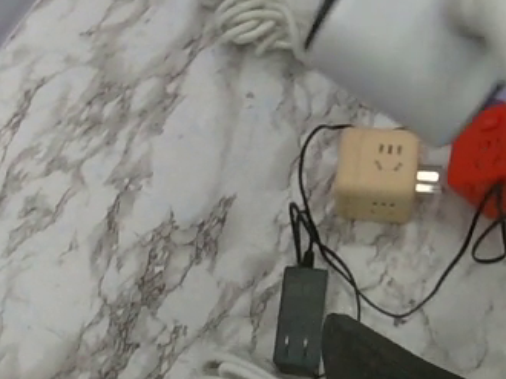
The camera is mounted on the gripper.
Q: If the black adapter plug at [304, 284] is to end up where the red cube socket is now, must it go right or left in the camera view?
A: Right
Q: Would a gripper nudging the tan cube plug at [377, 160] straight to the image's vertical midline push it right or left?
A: Left
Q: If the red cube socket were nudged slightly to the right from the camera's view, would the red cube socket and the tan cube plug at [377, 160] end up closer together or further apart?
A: Further apart
